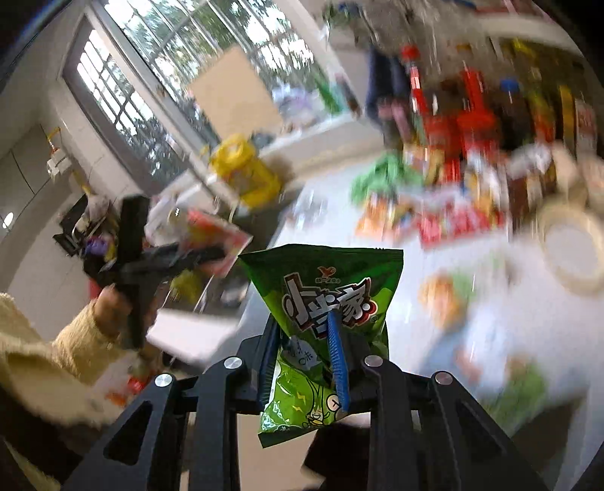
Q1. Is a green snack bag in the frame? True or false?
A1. true

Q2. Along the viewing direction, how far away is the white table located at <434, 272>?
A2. Approximately 269 mm.

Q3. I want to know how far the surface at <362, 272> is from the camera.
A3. 112 mm from the camera.

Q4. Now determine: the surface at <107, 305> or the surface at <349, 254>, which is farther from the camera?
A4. The surface at <107, 305>, I'd say.

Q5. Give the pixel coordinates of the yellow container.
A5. <245, 174>

